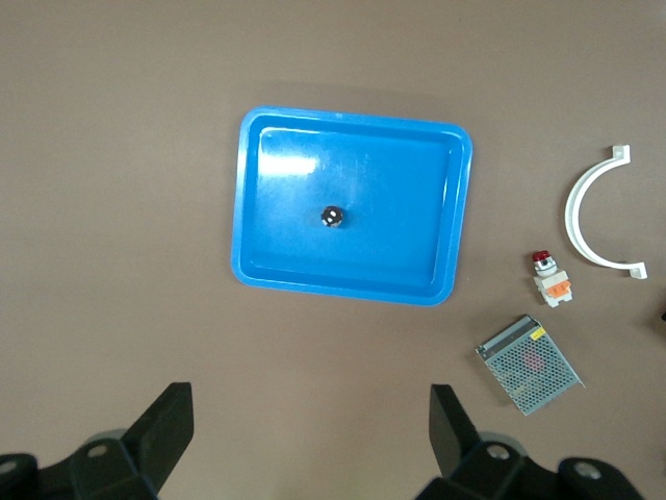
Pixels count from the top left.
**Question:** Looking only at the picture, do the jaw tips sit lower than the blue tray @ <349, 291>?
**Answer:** Yes.

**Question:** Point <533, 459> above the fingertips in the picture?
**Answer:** No.

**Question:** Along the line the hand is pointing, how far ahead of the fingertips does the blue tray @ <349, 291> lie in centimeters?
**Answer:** ~43.8 cm.

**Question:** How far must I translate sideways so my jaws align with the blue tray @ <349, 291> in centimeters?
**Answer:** Right 2.9 cm.

